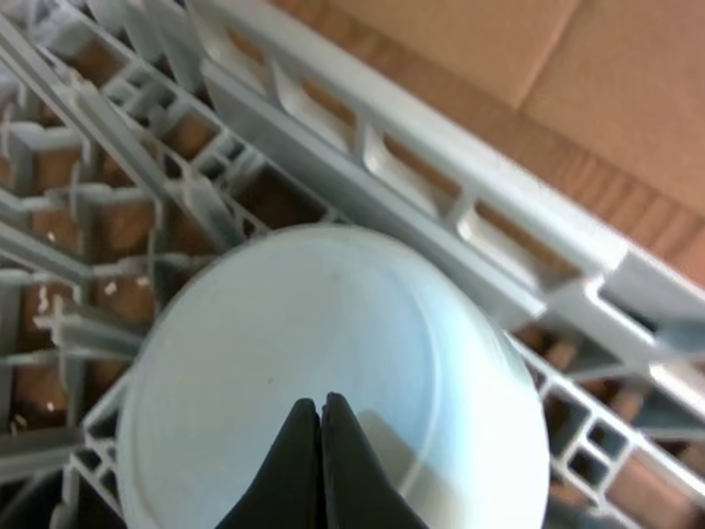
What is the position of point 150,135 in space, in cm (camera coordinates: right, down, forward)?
(-9.9, -6.3, 22.5)

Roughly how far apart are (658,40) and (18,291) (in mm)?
286

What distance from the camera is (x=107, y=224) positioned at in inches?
8.71

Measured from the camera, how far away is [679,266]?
234 mm

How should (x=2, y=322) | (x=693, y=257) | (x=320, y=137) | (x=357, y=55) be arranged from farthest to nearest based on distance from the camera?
(x=357, y=55) > (x=693, y=257) > (x=2, y=322) > (x=320, y=137)

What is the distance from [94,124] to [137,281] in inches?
3.24

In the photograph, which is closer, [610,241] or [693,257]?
[610,241]

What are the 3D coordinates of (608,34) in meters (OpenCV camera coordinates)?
(0.099, -0.090, 0.194)

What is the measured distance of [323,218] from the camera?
223mm

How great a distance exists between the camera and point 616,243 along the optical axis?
0.13 m

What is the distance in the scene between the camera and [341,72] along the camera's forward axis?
140mm

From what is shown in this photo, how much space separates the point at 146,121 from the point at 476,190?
0.579 ft

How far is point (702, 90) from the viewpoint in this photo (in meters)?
0.19

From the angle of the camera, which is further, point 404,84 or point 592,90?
point 404,84

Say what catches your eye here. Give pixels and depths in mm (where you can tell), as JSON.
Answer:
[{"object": "pale upturned bowl", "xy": [284, 338]}, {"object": "rack", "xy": [461, 206], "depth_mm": 150}]

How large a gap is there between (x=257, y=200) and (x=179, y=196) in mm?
91

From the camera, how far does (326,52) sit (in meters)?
0.14

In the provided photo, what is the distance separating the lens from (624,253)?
0.413 feet
